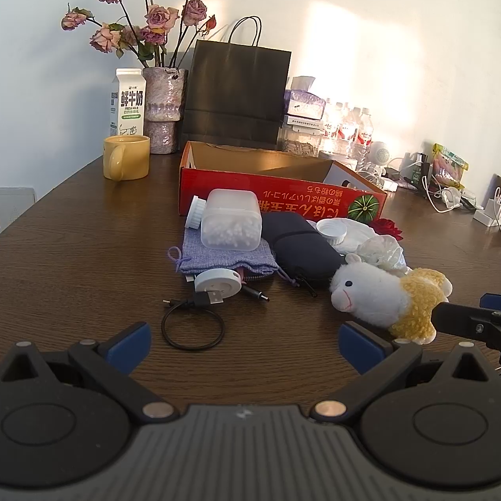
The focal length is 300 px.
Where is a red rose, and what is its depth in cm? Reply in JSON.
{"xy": [381, 226], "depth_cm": 42.3}
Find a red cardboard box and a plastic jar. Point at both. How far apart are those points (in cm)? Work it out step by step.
Red cardboard box: at (318, 188), depth ~ 41.6 cm
Plastic jar: at (230, 218), depth ~ 30.6 cm
Offset across the image ~ 13.5 cm
Depth offset = 41.6 - 30.6 = 11.0 cm
Total distance = sqrt(offset across the image**2 + depth offset**2) = sqrt(13.5**2 + 11.0**2) = 17.4 cm
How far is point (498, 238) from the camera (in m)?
0.641
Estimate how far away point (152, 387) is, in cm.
17.9
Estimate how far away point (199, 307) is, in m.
0.247
